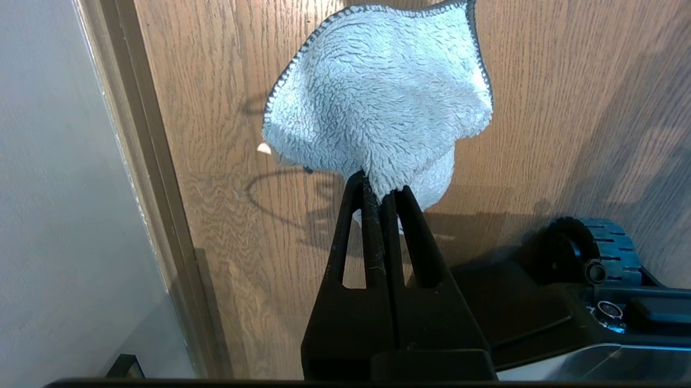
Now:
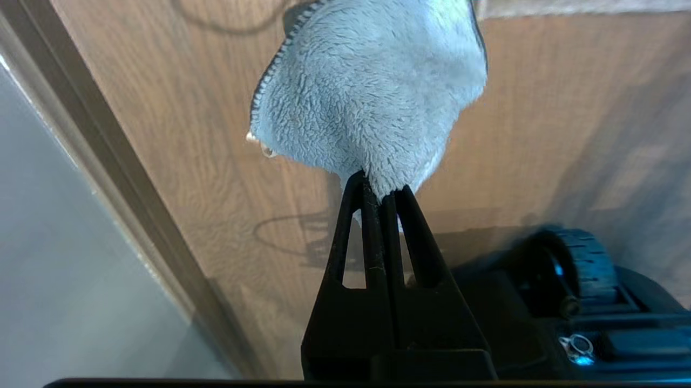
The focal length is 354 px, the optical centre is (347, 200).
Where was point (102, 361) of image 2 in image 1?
[66, 273]
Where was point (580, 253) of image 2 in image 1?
[599, 232]
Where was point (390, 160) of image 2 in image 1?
moved
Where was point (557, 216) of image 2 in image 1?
[571, 206]
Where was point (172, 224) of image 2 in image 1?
[172, 170]
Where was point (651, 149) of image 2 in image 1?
[667, 131]
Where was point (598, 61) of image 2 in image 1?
[613, 23]
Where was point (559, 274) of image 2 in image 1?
[577, 254]
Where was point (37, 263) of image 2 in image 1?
[28, 120]
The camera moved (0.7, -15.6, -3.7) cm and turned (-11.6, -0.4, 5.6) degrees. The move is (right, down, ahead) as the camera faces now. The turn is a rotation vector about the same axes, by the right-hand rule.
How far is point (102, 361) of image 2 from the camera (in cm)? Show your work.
In image 1: (66, 273)
Lens distortion: small
With the camera's turn undone = (66, 273) rotated by (11.6, 0.4, -5.6) degrees = (82, 226)
Shift in y = 226 - 361 = -135 px
Pixels from centre = 226 - 200 = 26 px
Depth = (focal length * move down - pixels from centre * move ahead) / shift = (354 * (-15.6) - 26 * (-3.7)) / (-135) = (-5522.4 - (-96.2)) / (-135) = -5426.2 / (-135) = 40.2 cm
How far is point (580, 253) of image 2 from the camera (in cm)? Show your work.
In image 1: (599, 232)
Lens distortion: small
With the camera's turn undone = (599, 232) rotated by (11.6, 0.4, -5.6) degrees = (604, 135)
Shift in y = 135 - 253 = -118 px
Pixels from centre = 135 - 200 = -65 px
Depth = (focal length * move down - pixels from centre * move ahead) / shift = (354 * (-15.6) - (-65) * (-3.7)) / (-118) = (-5522.4 - 240.5) / (-118) = -5762.9 / (-118) = 48.8 cm
